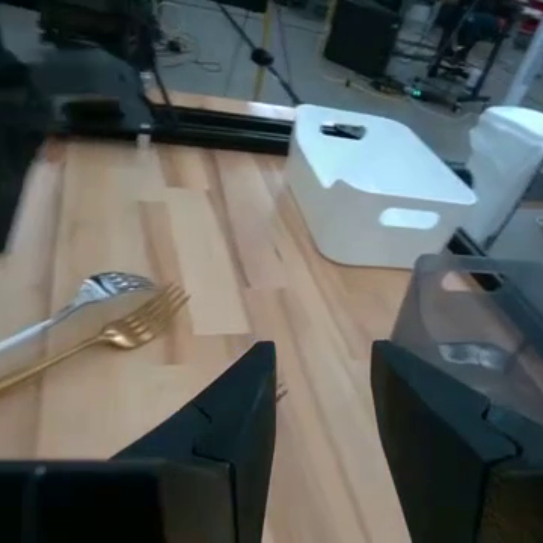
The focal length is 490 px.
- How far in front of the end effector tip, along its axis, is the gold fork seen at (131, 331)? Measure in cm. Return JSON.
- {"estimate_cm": 19.5}
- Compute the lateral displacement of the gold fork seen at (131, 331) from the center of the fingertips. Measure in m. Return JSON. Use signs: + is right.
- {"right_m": -0.112}
